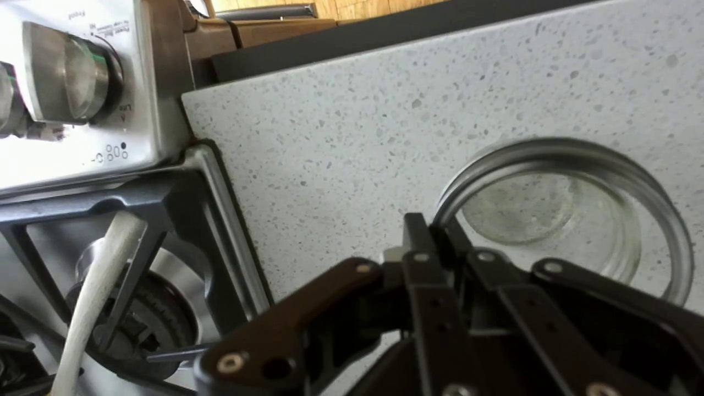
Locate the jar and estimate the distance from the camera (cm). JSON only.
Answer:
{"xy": [517, 209], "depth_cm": 23.2}

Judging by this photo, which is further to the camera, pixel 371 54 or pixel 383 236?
pixel 383 236

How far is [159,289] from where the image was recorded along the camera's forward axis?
350 millimetres

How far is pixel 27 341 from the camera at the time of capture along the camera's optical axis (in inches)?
13.79

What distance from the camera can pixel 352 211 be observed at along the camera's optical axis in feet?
0.861

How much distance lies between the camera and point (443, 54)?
0.211 meters

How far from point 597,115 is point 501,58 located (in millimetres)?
57

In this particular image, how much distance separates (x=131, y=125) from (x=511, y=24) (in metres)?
0.220

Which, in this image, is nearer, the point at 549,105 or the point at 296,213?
the point at 549,105

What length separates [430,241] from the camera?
0.143m

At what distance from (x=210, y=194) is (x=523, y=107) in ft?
0.646

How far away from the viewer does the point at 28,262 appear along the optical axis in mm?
290

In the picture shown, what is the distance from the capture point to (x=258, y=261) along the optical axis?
0.979ft

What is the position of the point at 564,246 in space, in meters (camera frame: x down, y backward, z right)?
(0.027, -0.234, 0.121)

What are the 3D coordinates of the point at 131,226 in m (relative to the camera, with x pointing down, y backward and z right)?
(0.018, -0.271, -0.150)

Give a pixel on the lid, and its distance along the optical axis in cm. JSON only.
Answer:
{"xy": [572, 147], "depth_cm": 15.8}

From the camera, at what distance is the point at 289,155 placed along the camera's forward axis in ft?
0.840

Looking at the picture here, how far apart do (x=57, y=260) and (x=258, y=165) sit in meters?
0.270

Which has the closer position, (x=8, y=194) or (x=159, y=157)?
(x=159, y=157)
